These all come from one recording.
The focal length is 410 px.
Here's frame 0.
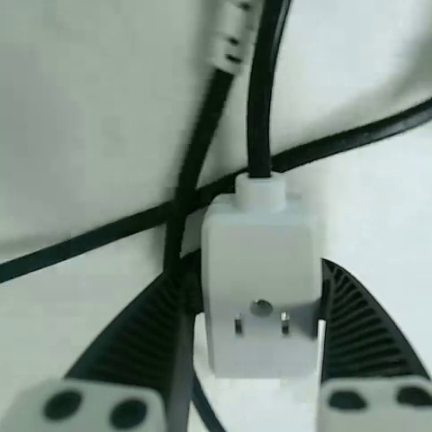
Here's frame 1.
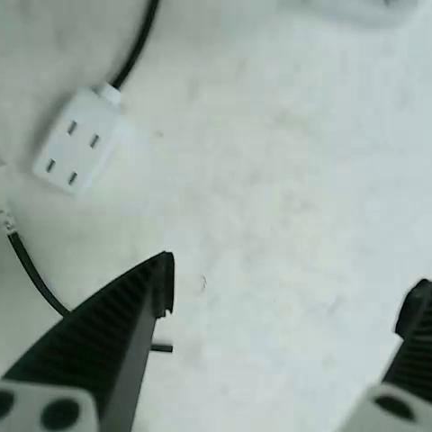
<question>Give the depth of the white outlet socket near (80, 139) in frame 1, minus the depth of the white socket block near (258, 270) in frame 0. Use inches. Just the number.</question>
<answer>4.7</answer>
